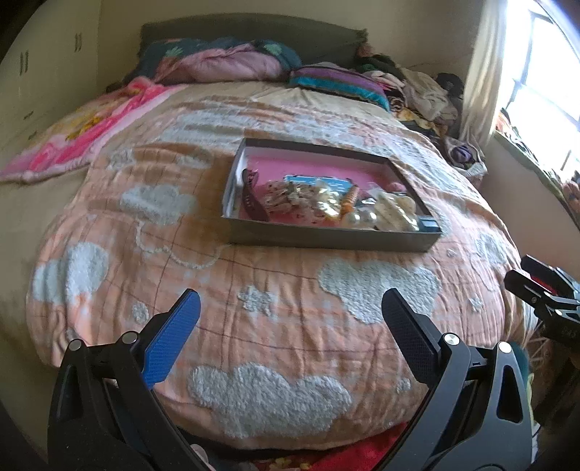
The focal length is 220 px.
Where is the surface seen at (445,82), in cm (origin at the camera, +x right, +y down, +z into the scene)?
(148.3, -141.4, 136.5)

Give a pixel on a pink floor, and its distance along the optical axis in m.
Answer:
[280, 171], 0.380 m

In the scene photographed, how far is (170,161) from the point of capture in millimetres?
355

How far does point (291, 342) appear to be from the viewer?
7.57 inches

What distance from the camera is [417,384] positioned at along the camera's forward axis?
177 mm

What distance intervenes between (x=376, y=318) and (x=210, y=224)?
22.6cm

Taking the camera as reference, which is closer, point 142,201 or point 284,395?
point 284,395

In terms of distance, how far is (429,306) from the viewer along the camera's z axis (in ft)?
0.771

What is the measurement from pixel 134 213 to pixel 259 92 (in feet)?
2.902

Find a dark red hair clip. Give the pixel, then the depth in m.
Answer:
[251,197], 0.282 m

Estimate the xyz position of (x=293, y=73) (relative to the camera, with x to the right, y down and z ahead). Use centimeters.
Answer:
(2.1, -90.7, 105.8)

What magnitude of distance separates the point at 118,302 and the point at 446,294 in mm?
412

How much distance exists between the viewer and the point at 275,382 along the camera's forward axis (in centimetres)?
16.8

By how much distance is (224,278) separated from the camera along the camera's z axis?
0.224 m

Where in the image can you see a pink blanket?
(83, 133)

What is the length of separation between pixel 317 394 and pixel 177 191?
32.1 centimetres

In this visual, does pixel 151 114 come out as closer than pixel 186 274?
No

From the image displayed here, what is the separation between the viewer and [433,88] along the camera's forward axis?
130.6cm

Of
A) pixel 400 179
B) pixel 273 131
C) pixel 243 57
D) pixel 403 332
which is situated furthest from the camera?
pixel 243 57

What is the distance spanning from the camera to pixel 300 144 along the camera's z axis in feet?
1.325
